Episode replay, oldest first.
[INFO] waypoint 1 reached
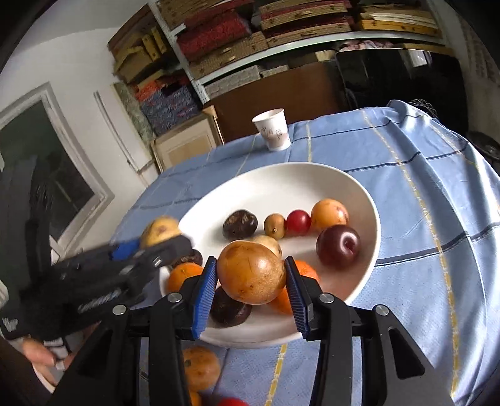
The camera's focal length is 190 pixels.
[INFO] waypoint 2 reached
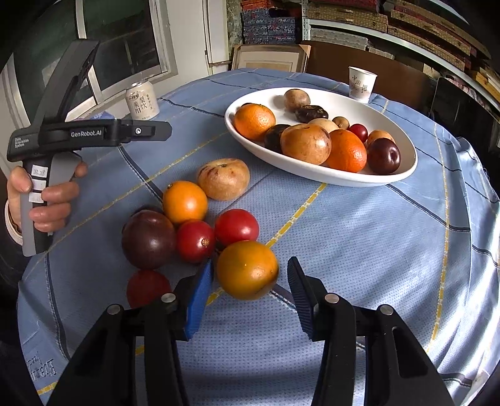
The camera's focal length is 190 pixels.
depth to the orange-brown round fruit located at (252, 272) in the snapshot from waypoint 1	4.0 inches.
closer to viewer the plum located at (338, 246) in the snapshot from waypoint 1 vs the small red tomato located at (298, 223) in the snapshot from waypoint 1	The plum.
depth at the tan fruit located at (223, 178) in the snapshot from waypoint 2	5.9 inches.
